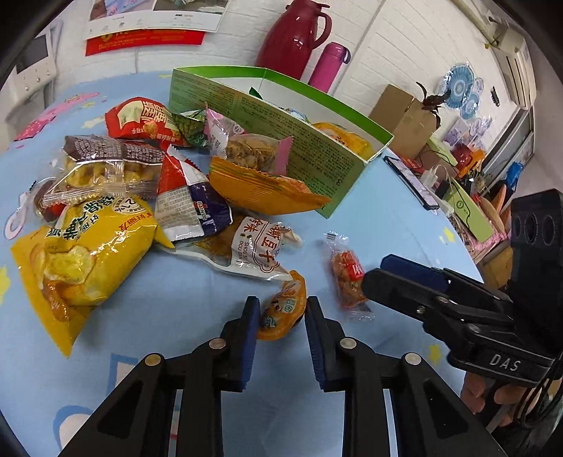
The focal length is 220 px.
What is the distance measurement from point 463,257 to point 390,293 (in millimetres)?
331

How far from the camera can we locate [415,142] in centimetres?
71.7

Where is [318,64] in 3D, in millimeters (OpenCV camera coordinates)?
(97, -494, 427)

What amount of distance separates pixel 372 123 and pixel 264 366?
35.7cm

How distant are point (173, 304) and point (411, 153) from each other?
1.012 metres

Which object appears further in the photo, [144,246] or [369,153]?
[369,153]

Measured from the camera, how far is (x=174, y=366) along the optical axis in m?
0.066

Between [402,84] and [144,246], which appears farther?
[402,84]

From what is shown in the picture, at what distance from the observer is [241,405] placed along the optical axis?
9.3 cm

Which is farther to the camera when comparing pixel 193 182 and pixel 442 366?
pixel 442 366

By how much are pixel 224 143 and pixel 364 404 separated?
164 mm

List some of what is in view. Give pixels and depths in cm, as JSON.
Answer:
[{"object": "blue table", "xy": [387, 211], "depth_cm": 26.1}, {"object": "small orange snack packet", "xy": [282, 309], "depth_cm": 11.6}]

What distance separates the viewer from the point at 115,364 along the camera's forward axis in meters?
0.079

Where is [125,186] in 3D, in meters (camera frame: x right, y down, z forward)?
(-0.098, -0.038, 0.105)

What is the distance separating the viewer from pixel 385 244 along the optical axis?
8.49 inches

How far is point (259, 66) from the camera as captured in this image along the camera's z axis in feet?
1.367

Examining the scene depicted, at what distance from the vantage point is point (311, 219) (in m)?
0.196

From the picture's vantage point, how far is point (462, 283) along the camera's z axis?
0.124m
